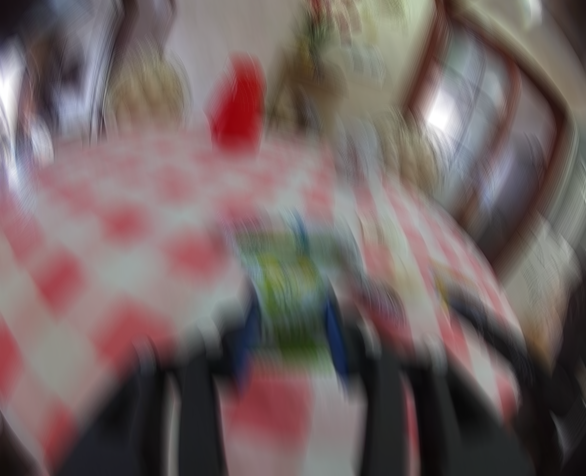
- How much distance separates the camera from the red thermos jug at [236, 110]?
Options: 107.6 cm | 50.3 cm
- 50.3 cm
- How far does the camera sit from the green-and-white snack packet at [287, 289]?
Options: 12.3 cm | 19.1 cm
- 12.3 cm
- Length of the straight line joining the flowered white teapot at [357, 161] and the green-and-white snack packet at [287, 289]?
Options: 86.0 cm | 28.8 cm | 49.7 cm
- 49.7 cm
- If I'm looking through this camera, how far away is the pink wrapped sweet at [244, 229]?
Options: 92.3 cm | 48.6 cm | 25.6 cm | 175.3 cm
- 25.6 cm
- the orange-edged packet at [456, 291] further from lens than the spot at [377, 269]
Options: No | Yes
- No
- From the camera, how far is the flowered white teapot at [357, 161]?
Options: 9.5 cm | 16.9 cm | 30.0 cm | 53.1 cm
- 53.1 cm
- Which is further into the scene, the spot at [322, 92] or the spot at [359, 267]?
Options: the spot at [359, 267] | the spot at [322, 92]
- the spot at [322, 92]
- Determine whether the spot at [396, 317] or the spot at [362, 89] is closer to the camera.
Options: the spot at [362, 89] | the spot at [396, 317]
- the spot at [396, 317]
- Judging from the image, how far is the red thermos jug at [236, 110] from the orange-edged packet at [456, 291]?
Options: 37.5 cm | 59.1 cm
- 59.1 cm
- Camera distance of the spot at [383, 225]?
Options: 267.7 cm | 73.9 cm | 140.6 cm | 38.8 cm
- 38.8 cm
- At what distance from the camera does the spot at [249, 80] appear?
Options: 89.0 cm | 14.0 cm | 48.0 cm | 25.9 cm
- 48.0 cm
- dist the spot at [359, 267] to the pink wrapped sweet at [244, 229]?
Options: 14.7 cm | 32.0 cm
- 14.7 cm
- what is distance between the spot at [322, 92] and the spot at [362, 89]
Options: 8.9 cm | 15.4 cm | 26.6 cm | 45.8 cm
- 26.6 cm
